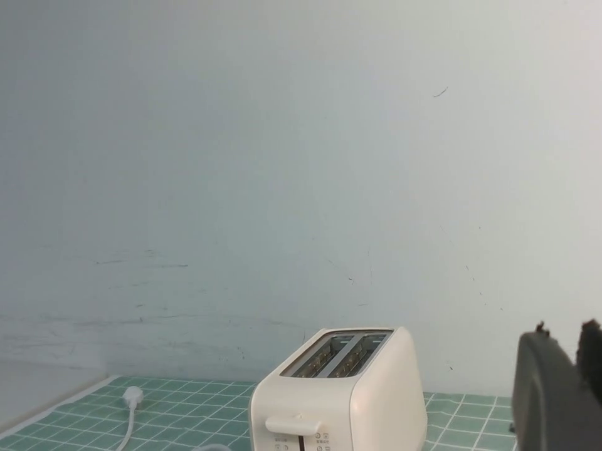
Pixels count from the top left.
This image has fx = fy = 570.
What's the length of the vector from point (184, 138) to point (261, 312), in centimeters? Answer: I get 34.0 centimeters.
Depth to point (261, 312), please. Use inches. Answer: I'd say 40.1 inches.
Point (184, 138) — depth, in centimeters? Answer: About 103.0 centimeters.
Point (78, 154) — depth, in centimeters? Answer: Roughly 116.5 centimeters from the viewpoint.
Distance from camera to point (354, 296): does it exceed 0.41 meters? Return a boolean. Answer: true
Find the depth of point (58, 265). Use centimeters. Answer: It's 126.0 centimeters away.
